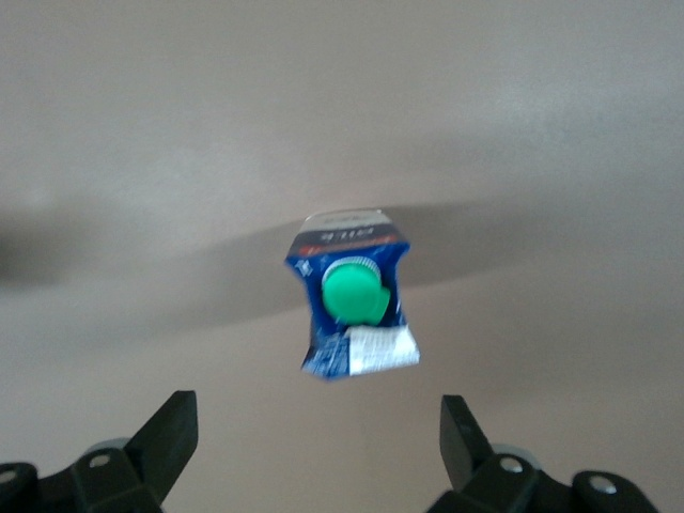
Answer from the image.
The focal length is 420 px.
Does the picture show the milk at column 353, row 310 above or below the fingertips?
above

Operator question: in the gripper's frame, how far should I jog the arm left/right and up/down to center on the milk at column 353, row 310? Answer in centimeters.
1.4 right, 3.2 up

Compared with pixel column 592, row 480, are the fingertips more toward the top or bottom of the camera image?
top

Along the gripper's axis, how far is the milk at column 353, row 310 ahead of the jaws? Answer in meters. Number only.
0.054

